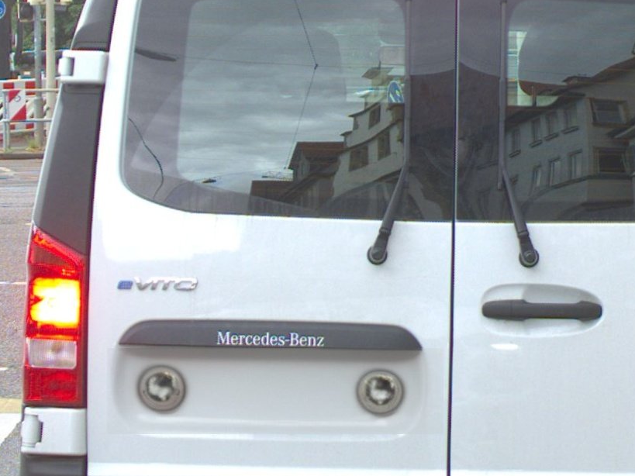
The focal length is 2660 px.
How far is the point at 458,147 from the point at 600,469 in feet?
2.36

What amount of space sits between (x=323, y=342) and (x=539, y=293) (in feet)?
1.48

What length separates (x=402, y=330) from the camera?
5.45 m

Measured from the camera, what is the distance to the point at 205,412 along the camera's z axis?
215 inches

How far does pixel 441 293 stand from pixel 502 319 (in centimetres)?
14

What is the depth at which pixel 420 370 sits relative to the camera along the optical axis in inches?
215

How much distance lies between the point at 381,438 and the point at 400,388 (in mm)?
110

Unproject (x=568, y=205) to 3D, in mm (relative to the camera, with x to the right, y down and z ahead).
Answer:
(529, -67, 5585)

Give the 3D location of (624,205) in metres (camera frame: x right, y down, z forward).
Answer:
(0.63, -0.07, 5.47)

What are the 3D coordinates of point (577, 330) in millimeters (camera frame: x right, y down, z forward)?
(532, 188, 5426)

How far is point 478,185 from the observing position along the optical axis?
17.9 feet

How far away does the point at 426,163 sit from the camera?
5.46 metres

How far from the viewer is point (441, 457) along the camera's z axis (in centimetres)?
546

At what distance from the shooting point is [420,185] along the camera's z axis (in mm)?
5442

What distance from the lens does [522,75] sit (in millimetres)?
5405

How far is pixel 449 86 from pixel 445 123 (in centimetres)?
10

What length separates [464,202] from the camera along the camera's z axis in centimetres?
545

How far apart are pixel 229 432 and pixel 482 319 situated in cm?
57
